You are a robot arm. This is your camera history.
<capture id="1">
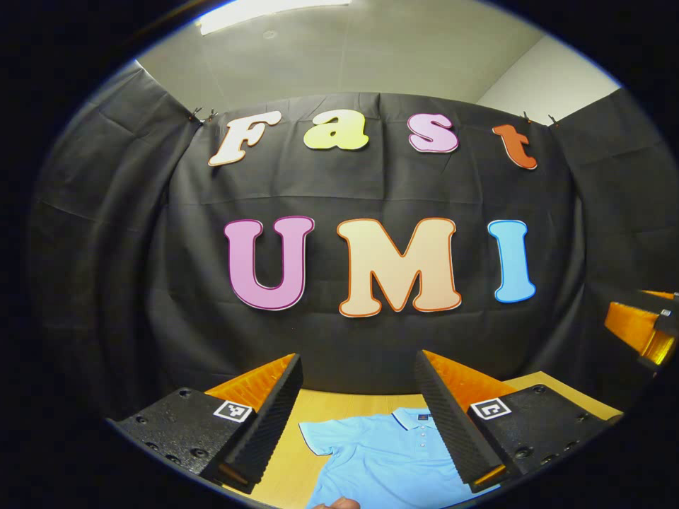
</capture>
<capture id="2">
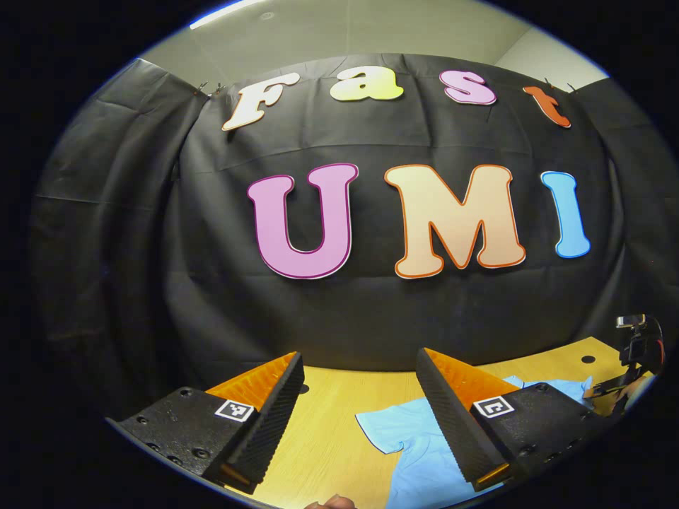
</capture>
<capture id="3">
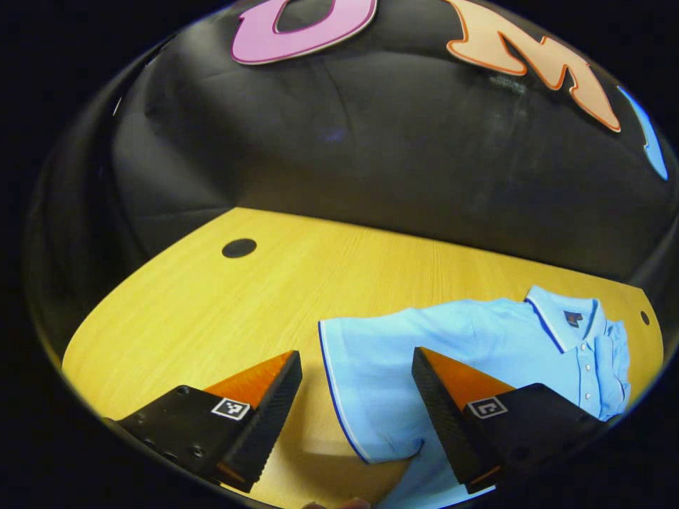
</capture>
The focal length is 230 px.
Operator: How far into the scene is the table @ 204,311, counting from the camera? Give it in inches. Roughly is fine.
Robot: 8
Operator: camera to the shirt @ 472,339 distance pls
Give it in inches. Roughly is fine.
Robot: 7
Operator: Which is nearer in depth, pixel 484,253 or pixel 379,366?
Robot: pixel 379,366
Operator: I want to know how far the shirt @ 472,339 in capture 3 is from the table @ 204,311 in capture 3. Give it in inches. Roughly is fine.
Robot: 10
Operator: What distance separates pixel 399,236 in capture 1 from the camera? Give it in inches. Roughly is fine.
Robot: 24
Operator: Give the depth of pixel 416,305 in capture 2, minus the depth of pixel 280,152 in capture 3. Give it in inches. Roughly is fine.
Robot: 7
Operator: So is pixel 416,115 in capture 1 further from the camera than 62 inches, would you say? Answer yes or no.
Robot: No
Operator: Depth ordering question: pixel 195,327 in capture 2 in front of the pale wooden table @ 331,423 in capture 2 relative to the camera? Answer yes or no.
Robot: No
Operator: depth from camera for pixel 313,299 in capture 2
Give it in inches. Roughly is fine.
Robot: 22
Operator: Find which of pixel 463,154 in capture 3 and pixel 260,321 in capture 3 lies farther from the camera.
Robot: pixel 463,154 in capture 3
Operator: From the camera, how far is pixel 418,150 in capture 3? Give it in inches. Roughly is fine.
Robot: 10
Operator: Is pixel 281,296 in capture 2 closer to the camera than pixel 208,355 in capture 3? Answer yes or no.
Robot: No
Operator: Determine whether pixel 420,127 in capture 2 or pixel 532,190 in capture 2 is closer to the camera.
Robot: pixel 532,190 in capture 2
